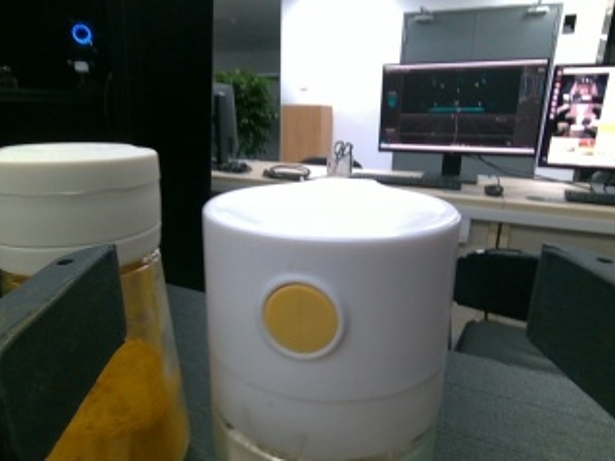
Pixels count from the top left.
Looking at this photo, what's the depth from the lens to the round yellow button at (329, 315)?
8.8 cm
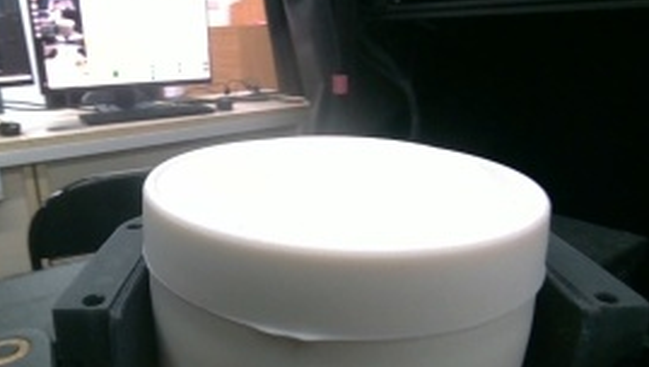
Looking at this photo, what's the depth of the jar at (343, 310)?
5.7 cm
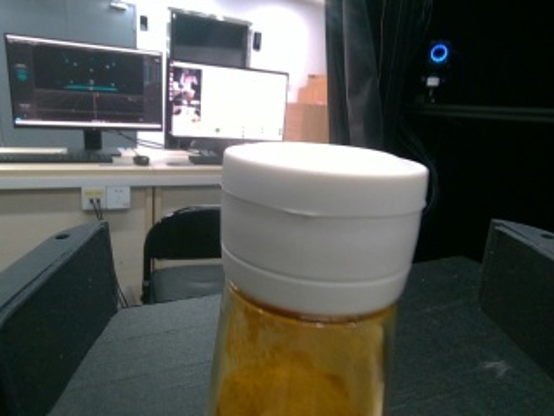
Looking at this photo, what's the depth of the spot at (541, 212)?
123.7 cm
